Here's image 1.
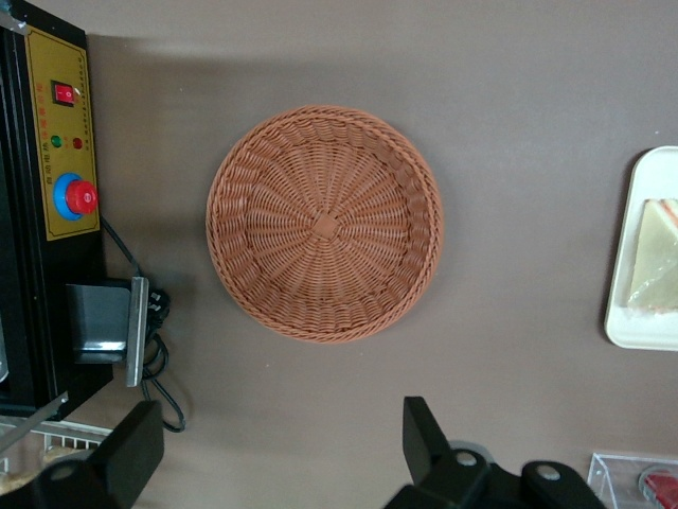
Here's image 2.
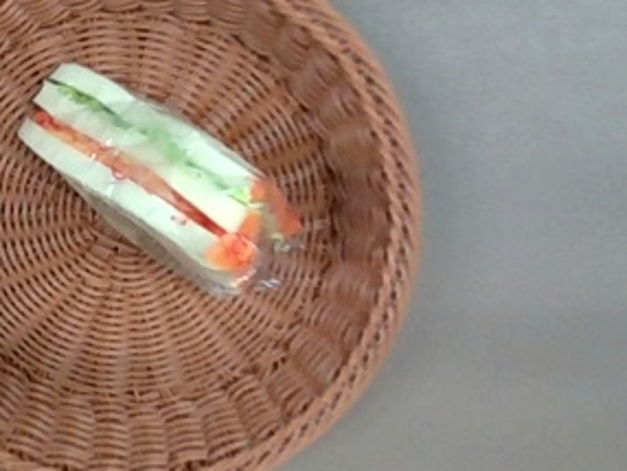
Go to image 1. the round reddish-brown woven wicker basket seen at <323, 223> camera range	54.5 centimetres
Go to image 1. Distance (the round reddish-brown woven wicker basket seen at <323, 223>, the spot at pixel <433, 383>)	28.2 centimetres
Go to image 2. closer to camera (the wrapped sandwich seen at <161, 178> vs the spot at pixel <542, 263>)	The wrapped sandwich seen at <161, 178>
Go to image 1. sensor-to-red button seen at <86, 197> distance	50.3 centimetres
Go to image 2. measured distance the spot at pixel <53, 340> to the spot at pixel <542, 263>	28.0 centimetres
